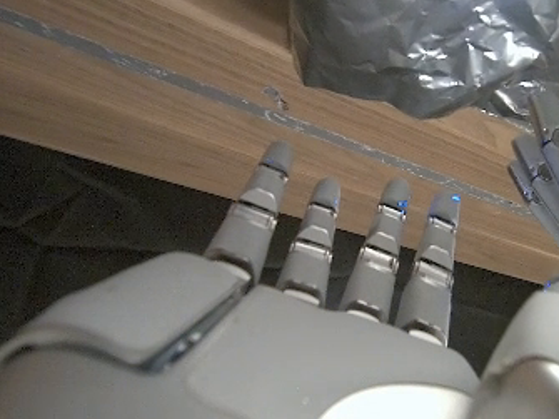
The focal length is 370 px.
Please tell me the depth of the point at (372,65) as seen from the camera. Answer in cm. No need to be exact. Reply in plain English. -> The point at (372,65) appears at a camera distance of 20 centimeters.
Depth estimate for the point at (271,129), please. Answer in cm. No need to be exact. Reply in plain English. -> The distance between the lens and the point at (271,129) is 34 centimeters.
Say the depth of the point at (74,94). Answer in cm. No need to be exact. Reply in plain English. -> The point at (74,94) is at a depth of 38 centimeters.
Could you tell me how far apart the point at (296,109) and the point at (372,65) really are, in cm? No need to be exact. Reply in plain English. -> The point at (296,109) and the point at (372,65) sit about 11 centimeters from each other.
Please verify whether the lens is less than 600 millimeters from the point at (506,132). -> Yes
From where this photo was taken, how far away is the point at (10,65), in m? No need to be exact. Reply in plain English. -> The range from the camera to the point at (10,65) is 0.36 meters.
